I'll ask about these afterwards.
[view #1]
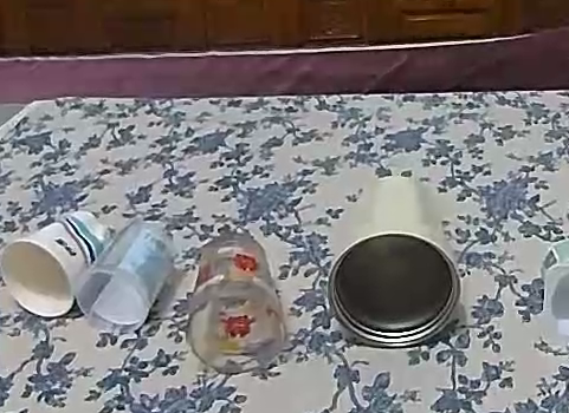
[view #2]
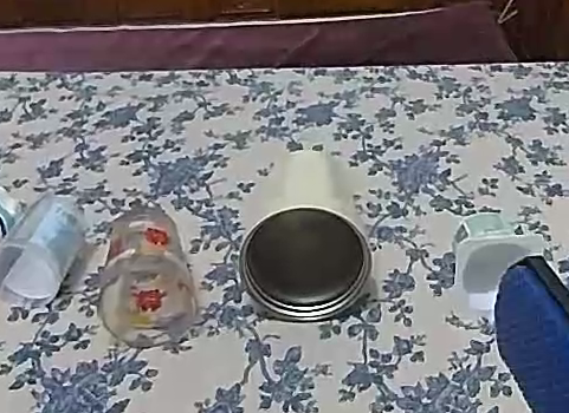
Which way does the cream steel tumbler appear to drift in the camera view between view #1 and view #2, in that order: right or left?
left
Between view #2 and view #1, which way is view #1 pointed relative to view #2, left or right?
left
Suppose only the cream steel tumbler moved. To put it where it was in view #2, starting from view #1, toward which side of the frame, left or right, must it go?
left
